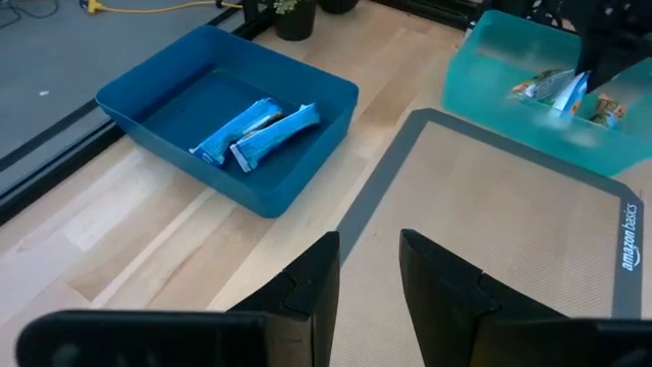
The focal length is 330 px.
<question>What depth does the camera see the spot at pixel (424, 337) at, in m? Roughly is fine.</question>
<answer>0.08 meters</answer>
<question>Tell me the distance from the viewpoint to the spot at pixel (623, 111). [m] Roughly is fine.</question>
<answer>0.45 meters</answer>
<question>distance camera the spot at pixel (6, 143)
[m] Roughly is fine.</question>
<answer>1.52 meters</answer>
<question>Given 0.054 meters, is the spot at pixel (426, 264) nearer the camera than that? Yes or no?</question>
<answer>No</answer>
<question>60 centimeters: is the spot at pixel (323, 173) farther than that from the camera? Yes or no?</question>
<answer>No</answer>
